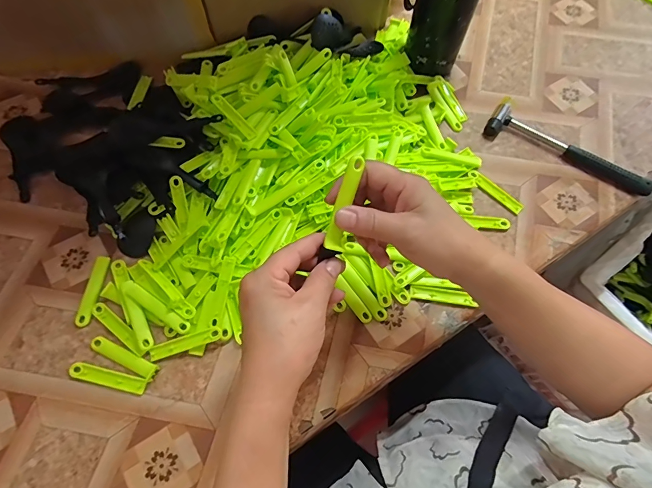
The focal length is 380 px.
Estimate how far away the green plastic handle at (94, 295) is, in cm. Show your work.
Endpoints: (104, 256), (79, 327)
True size ~ 8.0 cm
Size in the image = sqrt((104 - 79)**2 + (327 - 256)**2) = 75 px
Depth = focal length * true size / size in the image = 380 * 8.0 / 75 = 40.5 cm
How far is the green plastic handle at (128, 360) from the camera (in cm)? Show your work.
Endpoints: (91, 340), (155, 374)
True size ~ 7.2 cm
Size in the image = sqrt((155 - 91)**2 + (374 - 340)**2) = 72 px
Depth = focal length * true size / size in the image = 380 * 7.2 / 72 = 38.0 cm
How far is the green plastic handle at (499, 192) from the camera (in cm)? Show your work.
Endpoints: (469, 172), (521, 211)
True size ~ 7.9 cm
Size in the image = sqrt((521 - 469)**2 + (211 - 172)**2) = 65 px
Depth = focal length * true size / size in the image = 380 * 7.9 / 65 = 46.2 cm
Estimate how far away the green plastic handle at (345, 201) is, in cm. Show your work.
Endpoints: (356, 156), (332, 250)
True size ~ 7.8 cm
Size in the image = sqrt((356 - 332)**2 + (250 - 156)**2) = 97 px
Depth = focal length * true size / size in the image = 380 * 7.8 / 97 = 30.6 cm
